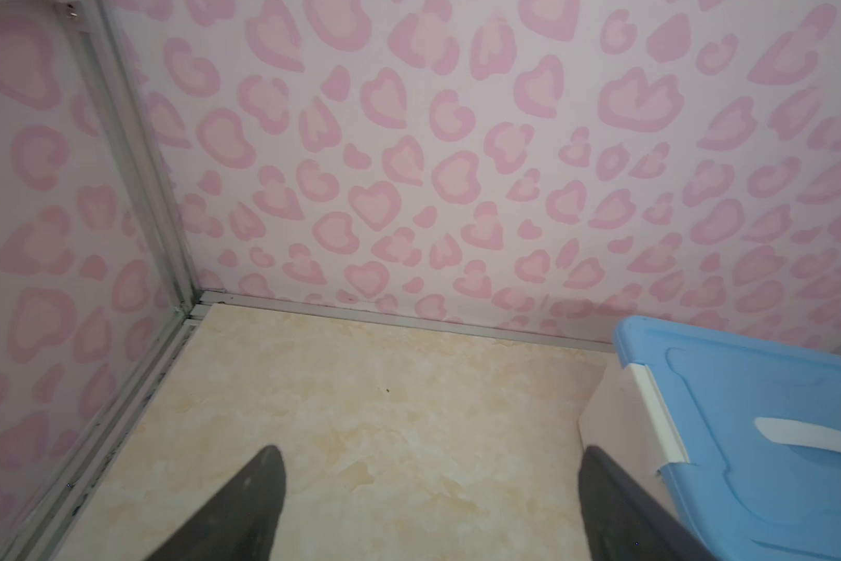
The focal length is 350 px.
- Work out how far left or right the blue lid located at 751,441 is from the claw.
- 30.4 centimeters right.
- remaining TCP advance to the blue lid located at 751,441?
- 15.5 centimeters.
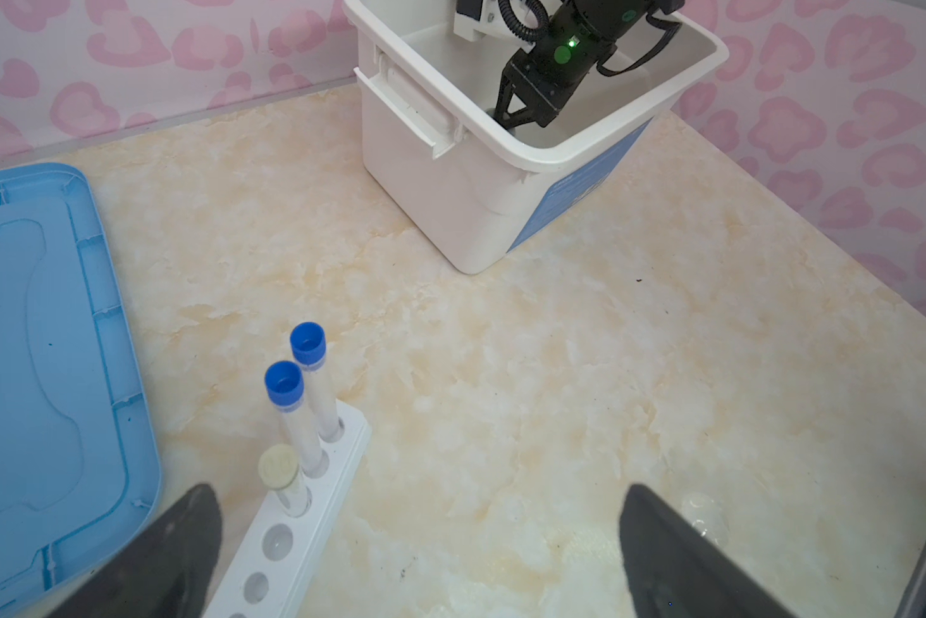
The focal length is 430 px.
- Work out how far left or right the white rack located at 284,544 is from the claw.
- 7.6 centimeters left.
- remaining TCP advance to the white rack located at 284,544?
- 9.7 centimeters.
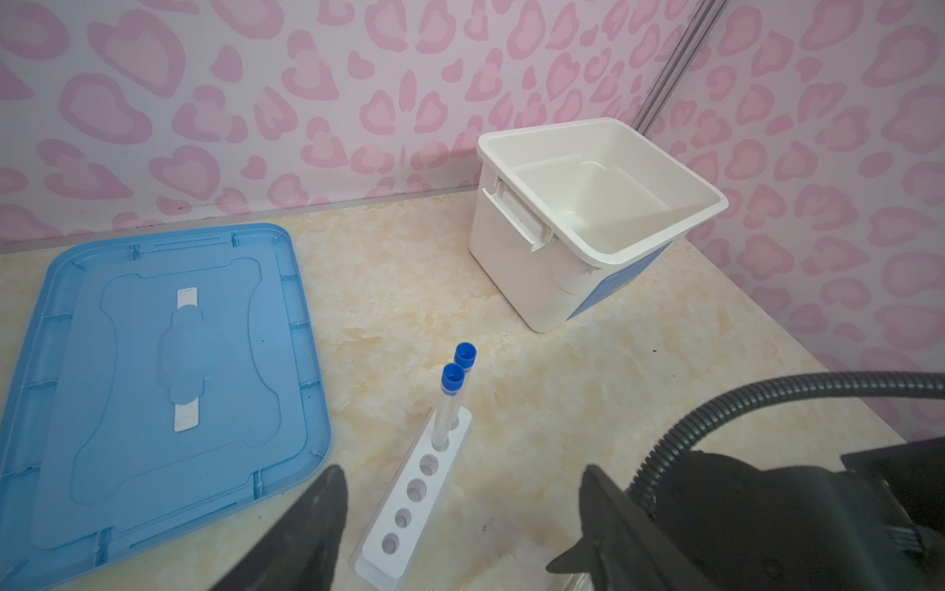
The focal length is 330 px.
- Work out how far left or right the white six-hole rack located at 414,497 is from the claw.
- 3.8 centimeters left.
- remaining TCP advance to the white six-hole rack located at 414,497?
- 12.5 centimeters.
